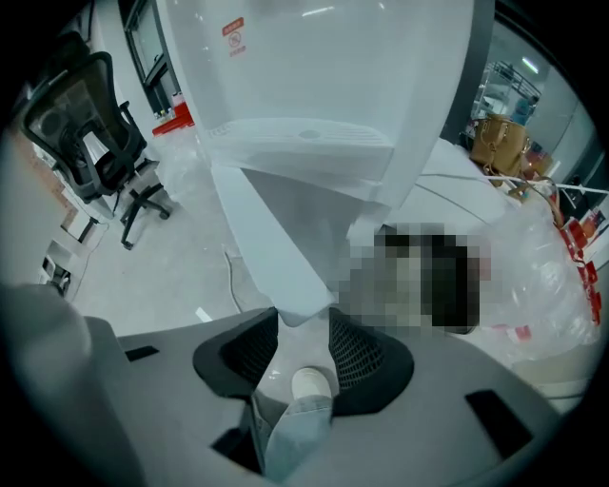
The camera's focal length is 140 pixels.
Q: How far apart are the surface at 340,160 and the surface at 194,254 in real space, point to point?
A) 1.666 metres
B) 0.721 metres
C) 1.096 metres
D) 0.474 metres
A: B)
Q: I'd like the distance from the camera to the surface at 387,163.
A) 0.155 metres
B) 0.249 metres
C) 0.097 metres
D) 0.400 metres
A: C)
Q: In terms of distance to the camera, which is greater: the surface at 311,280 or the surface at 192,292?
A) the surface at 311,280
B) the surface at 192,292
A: B)
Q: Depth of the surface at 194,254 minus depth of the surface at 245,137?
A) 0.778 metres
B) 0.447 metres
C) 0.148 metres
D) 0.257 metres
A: B)
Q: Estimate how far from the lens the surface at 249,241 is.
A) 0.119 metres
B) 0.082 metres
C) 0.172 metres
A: A)
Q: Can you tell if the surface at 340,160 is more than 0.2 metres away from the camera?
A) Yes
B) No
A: B)
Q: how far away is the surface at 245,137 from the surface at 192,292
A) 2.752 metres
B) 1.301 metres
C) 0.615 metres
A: C)
